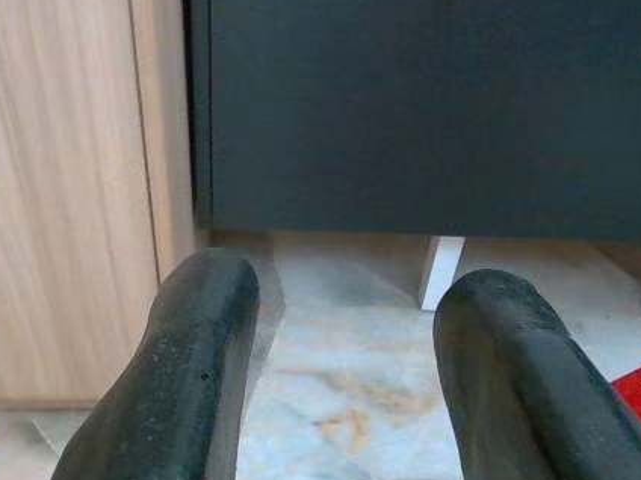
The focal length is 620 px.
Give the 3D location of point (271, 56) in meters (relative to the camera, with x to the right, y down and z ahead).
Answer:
(-0.053, -0.193, 0.654)

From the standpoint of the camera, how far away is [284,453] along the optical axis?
30.64 inches

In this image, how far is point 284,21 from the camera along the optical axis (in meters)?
0.634

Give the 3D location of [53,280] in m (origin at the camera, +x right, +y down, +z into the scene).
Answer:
(-0.262, 0.039, 0.592)

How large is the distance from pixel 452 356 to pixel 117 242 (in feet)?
1.694

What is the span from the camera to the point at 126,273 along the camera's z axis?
0.595 metres

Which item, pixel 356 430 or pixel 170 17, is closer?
pixel 170 17

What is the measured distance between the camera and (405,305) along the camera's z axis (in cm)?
103.7

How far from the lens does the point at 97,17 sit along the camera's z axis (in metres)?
0.448

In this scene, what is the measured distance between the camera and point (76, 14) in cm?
44.6

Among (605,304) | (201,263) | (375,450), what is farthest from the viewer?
(605,304)

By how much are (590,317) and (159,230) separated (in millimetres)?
790

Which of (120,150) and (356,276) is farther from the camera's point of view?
(356,276)

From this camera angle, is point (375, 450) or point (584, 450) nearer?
point (584, 450)

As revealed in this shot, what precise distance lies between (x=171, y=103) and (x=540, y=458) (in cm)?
53.1

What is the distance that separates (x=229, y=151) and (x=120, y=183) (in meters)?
0.202

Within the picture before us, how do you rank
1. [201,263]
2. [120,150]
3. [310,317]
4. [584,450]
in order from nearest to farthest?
[584,450], [201,263], [120,150], [310,317]

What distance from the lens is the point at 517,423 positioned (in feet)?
0.231

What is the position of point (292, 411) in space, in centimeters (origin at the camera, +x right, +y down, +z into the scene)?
(-4.0, 23.7, 83.6)

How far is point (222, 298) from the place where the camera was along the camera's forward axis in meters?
0.086

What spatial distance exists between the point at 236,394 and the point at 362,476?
0.735 m

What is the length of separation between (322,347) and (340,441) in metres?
0.172

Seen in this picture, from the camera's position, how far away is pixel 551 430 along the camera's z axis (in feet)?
0.210
